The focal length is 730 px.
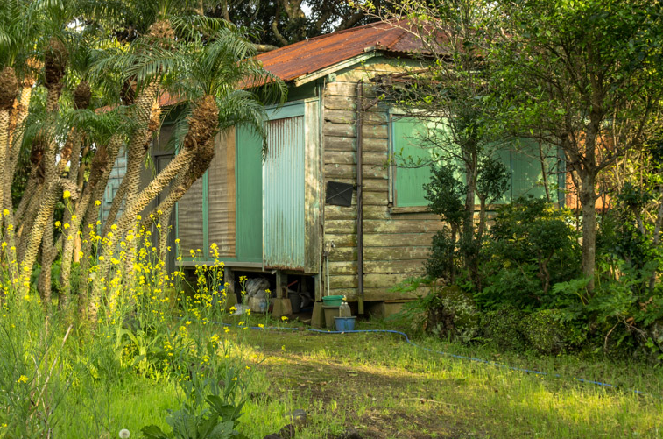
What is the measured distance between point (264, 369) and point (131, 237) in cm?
212

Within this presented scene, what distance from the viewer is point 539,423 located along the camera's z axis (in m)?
5.53

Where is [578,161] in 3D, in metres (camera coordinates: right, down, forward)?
(2.83, -0.66, 8.37)

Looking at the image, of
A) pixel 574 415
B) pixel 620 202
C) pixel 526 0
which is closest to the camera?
pixel 574 415

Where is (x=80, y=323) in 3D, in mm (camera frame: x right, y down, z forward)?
(-2267, 940, 6505)

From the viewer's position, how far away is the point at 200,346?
16.0 ft

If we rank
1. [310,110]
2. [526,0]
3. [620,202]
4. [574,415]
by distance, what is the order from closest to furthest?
[574,415]
[526,0]
[620,202]
[310,110]

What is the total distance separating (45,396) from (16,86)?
4829 mm

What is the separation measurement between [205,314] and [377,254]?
22.3 feet

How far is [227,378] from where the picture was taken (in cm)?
436

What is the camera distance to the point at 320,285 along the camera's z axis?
11.4 m

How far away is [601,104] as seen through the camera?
26.6ft

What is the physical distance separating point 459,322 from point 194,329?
15.4ft

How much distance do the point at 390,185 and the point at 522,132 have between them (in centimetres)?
318

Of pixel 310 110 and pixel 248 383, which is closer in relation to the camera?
pixel 248 383

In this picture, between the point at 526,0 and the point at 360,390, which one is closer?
the point at 360,390

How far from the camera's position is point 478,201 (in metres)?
12.6

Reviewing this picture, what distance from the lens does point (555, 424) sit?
5445 mm

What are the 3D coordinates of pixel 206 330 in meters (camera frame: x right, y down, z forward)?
(-0.92, 0.81, 5.30)

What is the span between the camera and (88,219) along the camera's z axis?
777 centimetres

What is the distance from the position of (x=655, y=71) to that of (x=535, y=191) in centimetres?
550

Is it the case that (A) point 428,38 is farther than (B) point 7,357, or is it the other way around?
(A) point 428,38

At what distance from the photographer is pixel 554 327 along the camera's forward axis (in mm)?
8217
